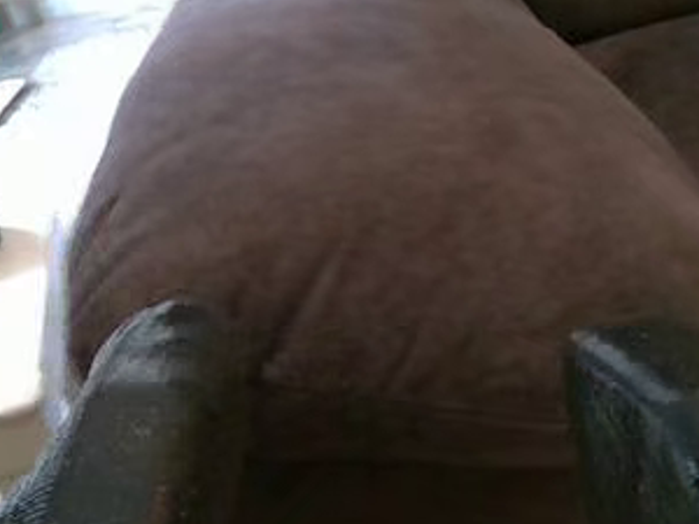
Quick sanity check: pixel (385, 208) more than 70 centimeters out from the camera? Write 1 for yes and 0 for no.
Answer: 0
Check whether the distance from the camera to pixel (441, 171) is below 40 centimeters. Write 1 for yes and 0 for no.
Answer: 1
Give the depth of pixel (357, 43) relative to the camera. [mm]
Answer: 398
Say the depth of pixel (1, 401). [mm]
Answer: 631
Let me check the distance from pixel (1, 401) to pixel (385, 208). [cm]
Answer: 42.5
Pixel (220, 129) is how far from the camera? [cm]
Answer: 34.4
